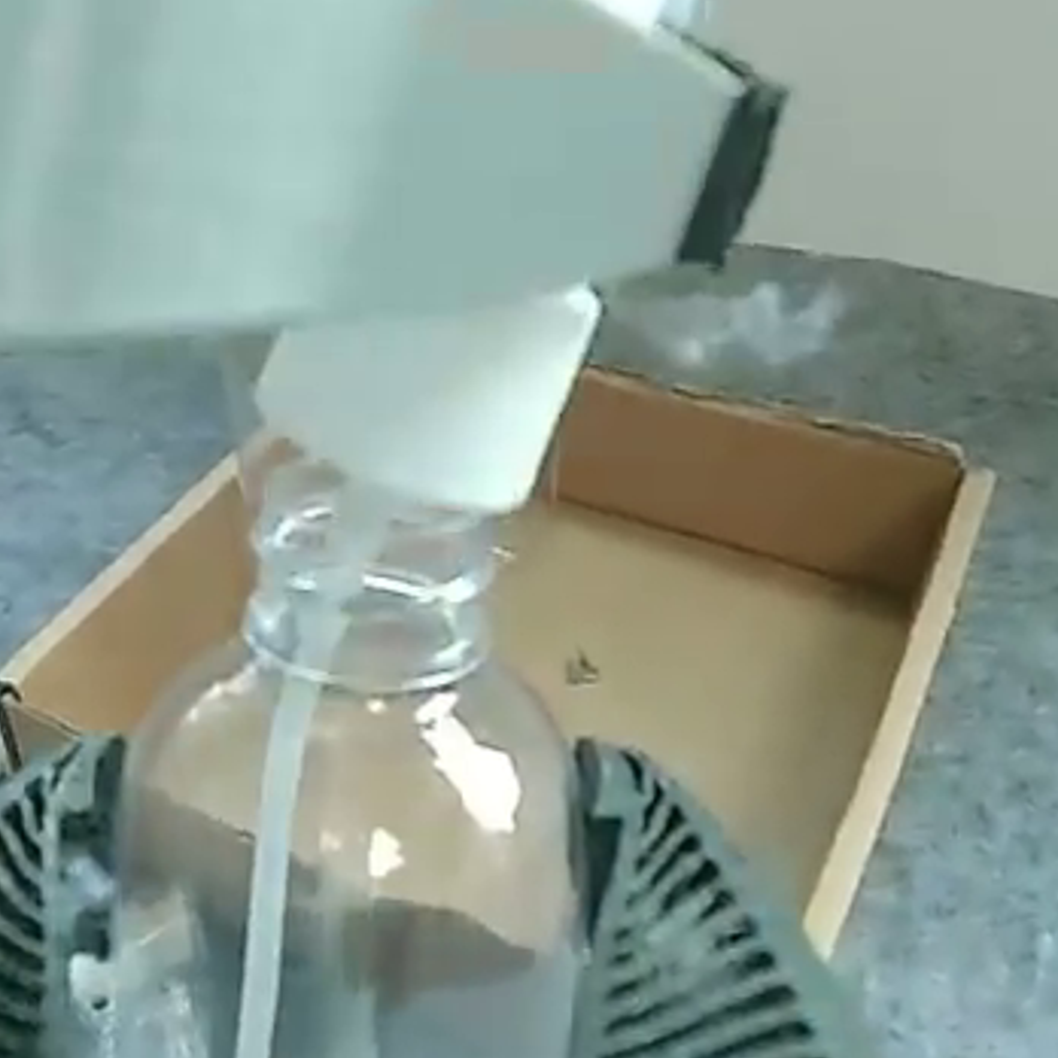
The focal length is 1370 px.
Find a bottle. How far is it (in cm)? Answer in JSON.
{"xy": [354, 770], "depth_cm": 10.7}
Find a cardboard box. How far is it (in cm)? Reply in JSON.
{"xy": [725, 594], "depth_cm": 32.8}
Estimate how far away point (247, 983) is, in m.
0.109
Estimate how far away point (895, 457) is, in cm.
30.5
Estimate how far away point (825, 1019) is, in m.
0.088
